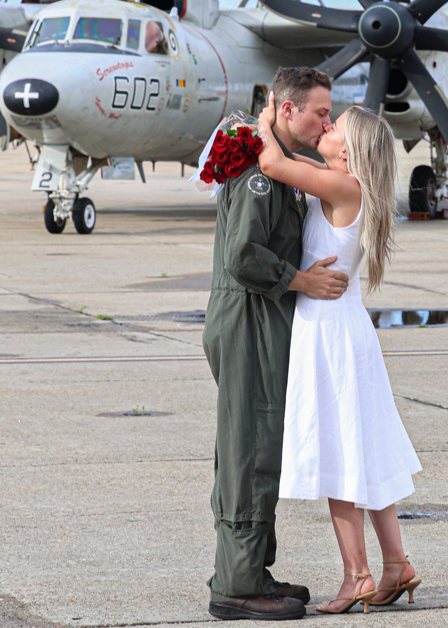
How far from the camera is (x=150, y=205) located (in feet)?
183

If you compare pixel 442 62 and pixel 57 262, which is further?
pixel 442 62

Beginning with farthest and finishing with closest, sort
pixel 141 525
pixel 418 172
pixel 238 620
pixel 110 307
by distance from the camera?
pixel 418 172 → pixel 110 307 → pixel 141 525 → pixel 238 620

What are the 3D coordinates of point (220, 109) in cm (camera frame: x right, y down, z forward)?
(-8, -444, 4153)

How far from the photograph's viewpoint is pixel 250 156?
6613 millimetres

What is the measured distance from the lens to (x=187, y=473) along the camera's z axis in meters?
10.2

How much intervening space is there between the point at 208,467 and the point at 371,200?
409cm

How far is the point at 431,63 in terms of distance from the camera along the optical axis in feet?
145

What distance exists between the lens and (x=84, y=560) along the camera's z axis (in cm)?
769

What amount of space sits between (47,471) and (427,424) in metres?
3.03

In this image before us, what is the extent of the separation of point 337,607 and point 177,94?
32186 millimetres

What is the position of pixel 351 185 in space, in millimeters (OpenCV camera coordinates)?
(446, -449, 6695)

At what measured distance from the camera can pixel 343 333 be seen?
671 cm

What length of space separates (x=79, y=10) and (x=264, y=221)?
98.5 feet

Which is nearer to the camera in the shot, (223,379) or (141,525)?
(223,379)

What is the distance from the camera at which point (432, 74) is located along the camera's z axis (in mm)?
44531

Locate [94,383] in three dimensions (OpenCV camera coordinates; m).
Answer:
(-0.99, 0.53, 14.64)

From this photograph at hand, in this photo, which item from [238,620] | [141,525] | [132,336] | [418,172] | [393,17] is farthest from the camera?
[418,172]

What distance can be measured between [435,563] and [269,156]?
2.09 metres

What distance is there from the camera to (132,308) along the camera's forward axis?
866 inches

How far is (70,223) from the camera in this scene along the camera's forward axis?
143 ft

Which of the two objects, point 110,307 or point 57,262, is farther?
point 57,262

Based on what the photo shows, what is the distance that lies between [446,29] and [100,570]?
36.4 meters
